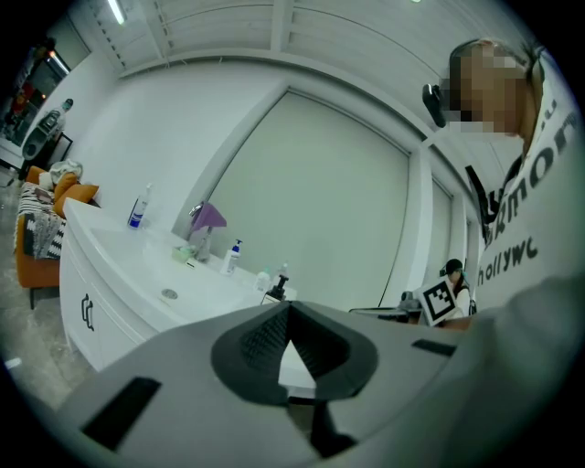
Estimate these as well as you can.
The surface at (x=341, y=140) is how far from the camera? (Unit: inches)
42.4 inches.
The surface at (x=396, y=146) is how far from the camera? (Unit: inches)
46.8 inches.
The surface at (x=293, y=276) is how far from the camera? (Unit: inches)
34.8 inches.
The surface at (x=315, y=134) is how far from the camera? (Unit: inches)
41.1 inches.
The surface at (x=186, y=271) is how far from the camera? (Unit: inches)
19.7 inches.
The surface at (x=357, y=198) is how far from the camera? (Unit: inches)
40.2 inches.
